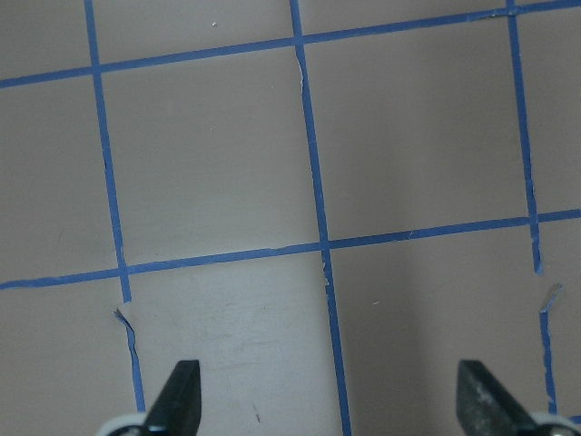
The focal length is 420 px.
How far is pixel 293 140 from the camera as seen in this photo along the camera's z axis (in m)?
0.49

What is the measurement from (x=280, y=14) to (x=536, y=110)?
31.2 centimetres

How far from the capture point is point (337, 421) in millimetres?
498

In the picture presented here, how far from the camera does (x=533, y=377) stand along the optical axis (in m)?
0.49

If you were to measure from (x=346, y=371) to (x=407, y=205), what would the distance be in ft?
0.68

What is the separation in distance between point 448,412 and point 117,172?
482 millimetres

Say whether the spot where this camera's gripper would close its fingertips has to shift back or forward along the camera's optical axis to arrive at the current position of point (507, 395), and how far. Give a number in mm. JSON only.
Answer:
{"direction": "back", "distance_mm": 40}

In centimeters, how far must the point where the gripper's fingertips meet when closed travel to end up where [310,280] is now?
33.2

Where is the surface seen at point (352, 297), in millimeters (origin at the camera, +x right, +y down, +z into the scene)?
(68, 94, 491)

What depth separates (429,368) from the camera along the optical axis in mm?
492

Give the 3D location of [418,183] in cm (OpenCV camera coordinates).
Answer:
(14.3, -3.8, 48.5)

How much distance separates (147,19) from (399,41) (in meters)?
0.29

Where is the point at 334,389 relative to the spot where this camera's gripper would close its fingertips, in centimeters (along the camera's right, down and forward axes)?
(3.5, 14.5, 33.6)

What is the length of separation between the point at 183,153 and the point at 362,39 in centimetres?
24.5

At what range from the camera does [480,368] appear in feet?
0.45

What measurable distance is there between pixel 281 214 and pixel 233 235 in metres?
0.06

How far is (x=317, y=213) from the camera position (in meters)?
0.49

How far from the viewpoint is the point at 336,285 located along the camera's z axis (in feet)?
1.61

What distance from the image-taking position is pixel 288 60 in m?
0.48

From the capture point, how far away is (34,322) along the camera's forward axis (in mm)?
505

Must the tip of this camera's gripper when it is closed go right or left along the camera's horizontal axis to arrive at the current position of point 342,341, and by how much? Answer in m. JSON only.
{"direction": "right", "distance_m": 0.045}

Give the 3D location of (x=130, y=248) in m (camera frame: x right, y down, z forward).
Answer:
(-0.195, 0.037, 0.498)
